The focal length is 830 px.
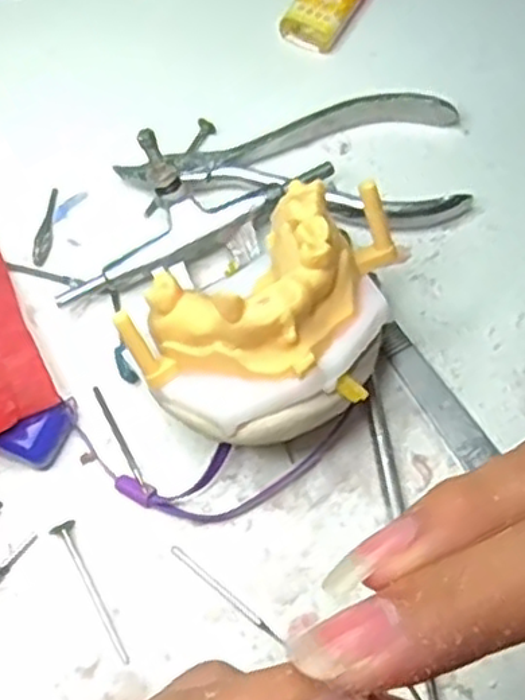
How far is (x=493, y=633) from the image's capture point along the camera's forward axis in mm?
118

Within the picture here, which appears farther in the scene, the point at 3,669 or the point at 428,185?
the point at 428,185

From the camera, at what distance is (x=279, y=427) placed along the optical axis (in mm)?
223

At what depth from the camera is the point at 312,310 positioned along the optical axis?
21.9 cm

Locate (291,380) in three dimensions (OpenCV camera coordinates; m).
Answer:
(0.008, 0.008, 0.216)

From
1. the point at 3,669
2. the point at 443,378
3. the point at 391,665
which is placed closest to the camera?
the point at 391,665

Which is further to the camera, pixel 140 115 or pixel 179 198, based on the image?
pixel 140 115

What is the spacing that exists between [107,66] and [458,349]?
0.179m

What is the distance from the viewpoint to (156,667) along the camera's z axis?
23.3 cm

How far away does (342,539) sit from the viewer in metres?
0.247

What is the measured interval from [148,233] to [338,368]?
107mm

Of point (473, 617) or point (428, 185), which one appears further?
point (428, 185)

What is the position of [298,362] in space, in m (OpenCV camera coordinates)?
(0.009, 0.003, 0.214)

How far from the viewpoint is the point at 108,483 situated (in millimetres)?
257

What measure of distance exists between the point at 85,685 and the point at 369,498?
0.099 meters

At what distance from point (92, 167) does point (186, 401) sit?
0.122 m

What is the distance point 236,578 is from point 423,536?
12.2 centimetres

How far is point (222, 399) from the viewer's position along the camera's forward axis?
22.2cm

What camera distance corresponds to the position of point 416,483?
254 millimetres

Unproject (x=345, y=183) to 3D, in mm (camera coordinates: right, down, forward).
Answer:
(30, -60, 305)

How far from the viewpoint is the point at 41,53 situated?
0.339 meters

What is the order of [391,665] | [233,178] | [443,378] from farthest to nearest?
[233,178] → [443,378] → [391,665]

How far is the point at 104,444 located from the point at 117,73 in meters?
0.155
